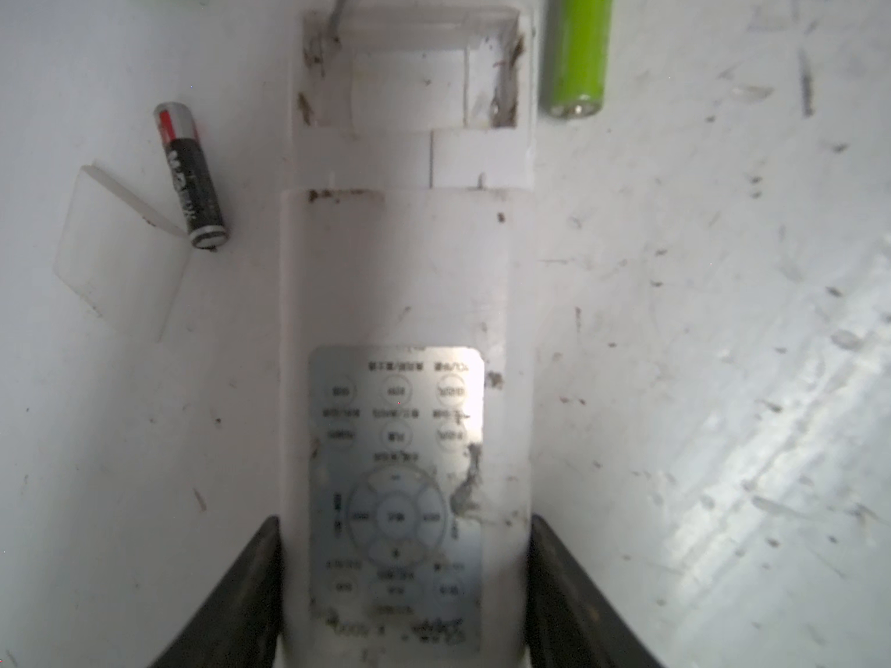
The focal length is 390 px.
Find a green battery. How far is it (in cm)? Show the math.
Location: (589, 77)
Edge pixels: (555, 41), (608, 46)
Apparent span = √((608 − 555)² + (46 − 41)²) = 53 px
True span ≈ 1.0 cm
Distance from the camera = focal length × true span ÷ apparent span = 390 × 1.0 ÷ 53 = 7.4 cm
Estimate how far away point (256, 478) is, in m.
0.127
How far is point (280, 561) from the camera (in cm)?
8.4
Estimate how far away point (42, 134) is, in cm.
15.5
